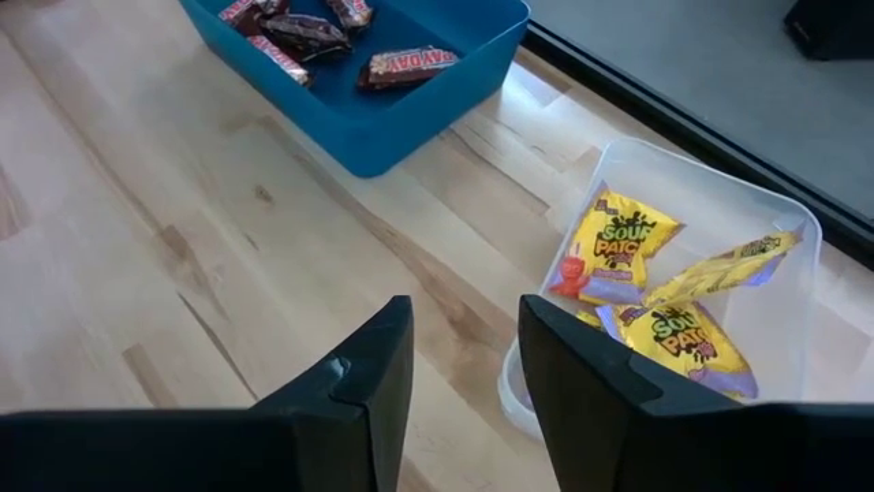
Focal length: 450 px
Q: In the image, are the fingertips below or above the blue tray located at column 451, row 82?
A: below
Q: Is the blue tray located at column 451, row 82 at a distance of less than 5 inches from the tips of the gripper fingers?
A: no
